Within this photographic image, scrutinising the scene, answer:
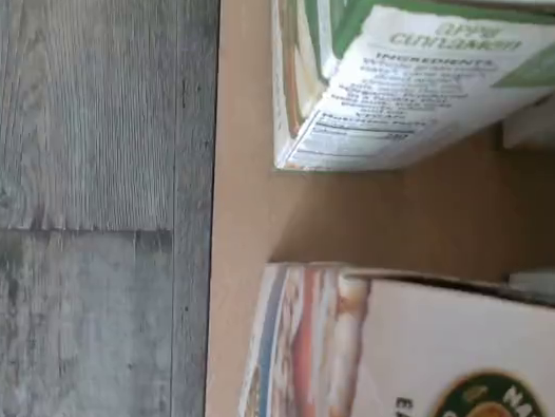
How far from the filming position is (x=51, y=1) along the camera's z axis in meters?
0.393

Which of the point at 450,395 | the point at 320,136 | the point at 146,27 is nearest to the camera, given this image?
the point at 450,395

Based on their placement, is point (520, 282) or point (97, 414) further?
point (97, 414)

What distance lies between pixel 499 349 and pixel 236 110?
0.226 m

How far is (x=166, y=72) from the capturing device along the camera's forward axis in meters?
0.392

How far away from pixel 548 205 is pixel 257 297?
0.148 meters

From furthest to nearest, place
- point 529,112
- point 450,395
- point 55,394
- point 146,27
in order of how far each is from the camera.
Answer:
point 146,27 > point 55,394 > point 529,112 > point 450,395

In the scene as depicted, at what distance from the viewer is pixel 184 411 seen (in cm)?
37.2

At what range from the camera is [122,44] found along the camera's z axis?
0.392 meters

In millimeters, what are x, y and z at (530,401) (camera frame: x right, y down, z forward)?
(41, 32, 104)

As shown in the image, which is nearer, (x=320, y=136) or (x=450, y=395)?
(x=450, y=395)

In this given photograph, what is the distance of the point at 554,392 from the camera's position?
104mm

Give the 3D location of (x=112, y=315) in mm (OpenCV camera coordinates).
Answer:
(-98, 63, 375)

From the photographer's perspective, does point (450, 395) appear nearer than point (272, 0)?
Yes

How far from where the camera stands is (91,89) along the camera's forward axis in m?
0.388

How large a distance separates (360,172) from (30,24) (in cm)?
22.6

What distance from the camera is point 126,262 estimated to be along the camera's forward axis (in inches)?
14.91

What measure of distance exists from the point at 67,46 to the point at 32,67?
24 millimetres

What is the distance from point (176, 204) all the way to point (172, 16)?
115 millimetres

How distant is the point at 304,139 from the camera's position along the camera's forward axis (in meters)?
0.228

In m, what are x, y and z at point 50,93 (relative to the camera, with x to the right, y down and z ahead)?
(-0.137, -0.069, 0.387)

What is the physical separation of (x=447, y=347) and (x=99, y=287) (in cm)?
30.5

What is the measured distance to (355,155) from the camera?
0.258 metres
